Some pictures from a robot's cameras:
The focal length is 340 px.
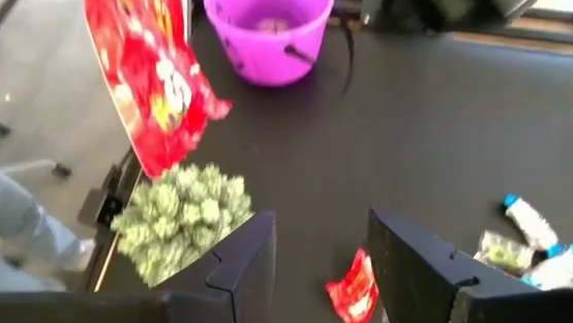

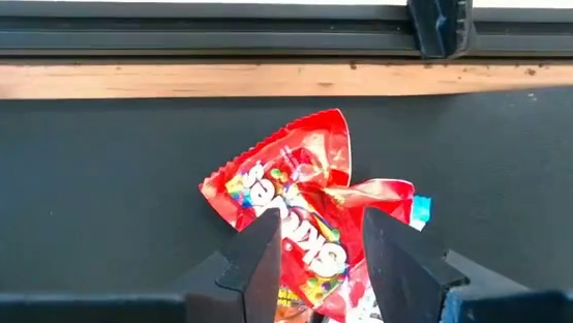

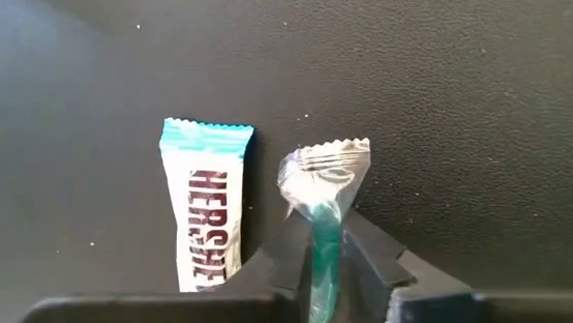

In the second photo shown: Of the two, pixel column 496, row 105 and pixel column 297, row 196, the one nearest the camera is pixel column 297, row 196.
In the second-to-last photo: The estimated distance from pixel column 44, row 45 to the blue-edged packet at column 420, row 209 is 0.176 meters.
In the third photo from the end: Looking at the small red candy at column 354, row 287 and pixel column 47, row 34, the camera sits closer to the small red candy at column 354, row 287.
